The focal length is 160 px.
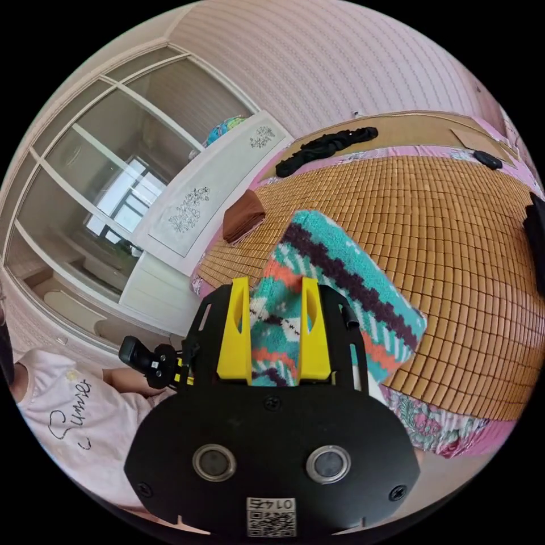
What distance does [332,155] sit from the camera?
2.447 ft

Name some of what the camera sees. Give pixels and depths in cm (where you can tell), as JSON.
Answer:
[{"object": "folded brown cloth", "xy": [243, 215], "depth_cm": 76.0}, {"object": "sweater", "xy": [347, 284]}, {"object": "black garment", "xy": [326, 144], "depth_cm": 76.8}]

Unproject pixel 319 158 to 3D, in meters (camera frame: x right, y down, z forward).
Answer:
(0.296, -0.757, 0.803)

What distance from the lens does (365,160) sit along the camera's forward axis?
1.795 feet

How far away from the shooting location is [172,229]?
985mm

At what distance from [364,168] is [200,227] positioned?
1113mm

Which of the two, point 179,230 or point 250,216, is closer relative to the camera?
point 250,216

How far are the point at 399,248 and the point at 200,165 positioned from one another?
1388 millimetres

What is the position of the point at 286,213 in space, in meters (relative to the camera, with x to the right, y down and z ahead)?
(0.068, -0.297, 0.690)

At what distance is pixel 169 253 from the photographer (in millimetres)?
1005

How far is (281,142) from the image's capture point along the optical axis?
133.9cm

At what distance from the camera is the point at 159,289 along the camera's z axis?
1090 millimetres

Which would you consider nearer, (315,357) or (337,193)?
(315,357)

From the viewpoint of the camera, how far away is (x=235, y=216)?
81.8 cm

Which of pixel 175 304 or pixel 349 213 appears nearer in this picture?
pixel 349 213

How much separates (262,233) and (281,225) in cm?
11.1

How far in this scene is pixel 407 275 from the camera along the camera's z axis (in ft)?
0.913

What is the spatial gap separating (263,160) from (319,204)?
3.664ft
